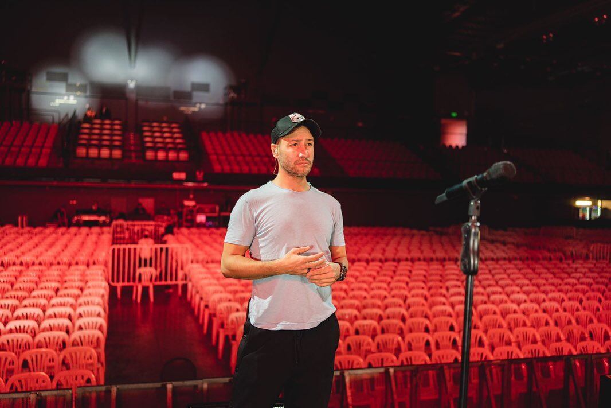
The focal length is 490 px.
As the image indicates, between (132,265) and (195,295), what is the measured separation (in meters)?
2.35

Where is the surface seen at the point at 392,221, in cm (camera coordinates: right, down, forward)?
(383, 76, 2150)

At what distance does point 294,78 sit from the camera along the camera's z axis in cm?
2347

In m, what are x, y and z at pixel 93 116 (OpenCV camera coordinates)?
(-9.08, -3.75, 20.86)

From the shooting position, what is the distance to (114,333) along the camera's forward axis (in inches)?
299

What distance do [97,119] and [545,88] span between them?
21082 mm

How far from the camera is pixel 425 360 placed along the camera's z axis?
16.9ft

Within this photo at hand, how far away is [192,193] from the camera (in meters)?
19.7

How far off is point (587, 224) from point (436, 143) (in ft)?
24.5

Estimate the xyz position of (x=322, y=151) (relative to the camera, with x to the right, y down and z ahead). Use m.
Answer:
(0.78, -2.37, 21.89)

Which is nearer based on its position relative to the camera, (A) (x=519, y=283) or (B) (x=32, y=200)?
(A) (x=519, y=283)

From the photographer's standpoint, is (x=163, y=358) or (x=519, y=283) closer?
(x=163, y=358)

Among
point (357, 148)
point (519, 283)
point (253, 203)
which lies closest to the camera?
point (253, 203)

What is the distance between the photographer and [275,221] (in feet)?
5.71

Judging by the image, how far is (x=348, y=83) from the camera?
949 inches

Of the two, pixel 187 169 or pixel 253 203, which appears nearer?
pixel 253 203

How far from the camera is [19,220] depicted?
1764 centimetres

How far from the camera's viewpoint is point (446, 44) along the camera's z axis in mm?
20172

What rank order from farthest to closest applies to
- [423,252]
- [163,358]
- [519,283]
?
[423,252] > [519,283] > [163,358]

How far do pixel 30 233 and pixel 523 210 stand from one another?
1948 centimetres

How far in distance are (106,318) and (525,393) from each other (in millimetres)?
5329

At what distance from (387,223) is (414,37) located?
7.77 m

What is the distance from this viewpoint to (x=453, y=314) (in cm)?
713
